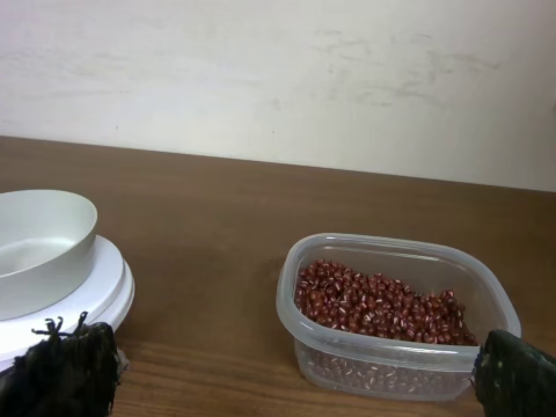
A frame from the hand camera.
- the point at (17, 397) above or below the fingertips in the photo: below
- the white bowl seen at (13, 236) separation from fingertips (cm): 33.0
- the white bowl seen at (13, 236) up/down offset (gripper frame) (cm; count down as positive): 8.2
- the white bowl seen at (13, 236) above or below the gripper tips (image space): above
